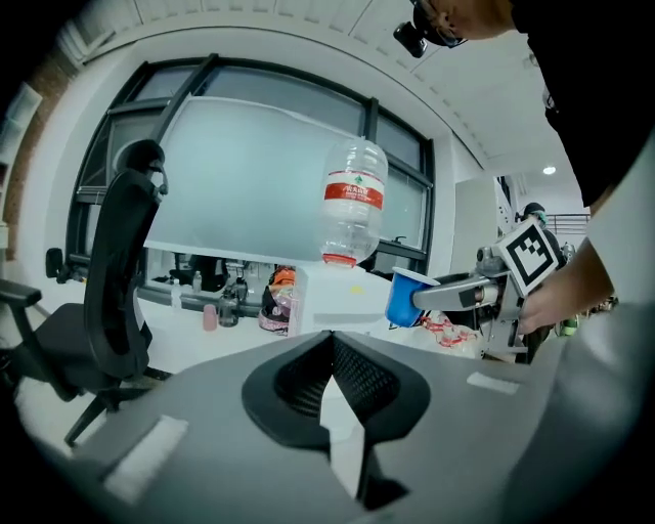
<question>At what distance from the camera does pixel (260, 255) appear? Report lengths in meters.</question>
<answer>0.978 meters</answer>
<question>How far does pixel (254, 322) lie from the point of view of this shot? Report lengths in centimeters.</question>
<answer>84.7 centimeters</answer>
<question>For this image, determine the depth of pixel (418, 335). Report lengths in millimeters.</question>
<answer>951 millimeters</answer>
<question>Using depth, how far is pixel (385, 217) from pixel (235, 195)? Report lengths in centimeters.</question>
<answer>120.0 centimeters</answer>
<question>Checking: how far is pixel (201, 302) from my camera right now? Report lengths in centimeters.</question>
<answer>84.2 centimeters</answer>
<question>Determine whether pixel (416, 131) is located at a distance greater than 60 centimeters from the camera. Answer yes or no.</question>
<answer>yes</answer>
